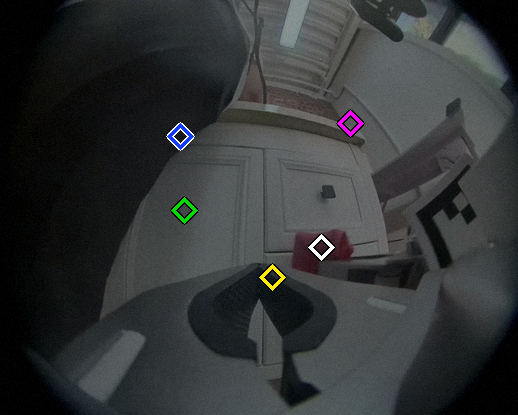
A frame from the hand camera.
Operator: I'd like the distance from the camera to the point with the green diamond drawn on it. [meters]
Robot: 0.205
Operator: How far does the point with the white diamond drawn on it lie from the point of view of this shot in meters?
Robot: 0.139
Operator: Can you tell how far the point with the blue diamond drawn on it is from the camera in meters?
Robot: 0.174
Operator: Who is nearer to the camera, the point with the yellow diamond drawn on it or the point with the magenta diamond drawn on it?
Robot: point with the yellow diamond drawn on it
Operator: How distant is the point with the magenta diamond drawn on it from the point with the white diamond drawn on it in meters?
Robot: 1.898
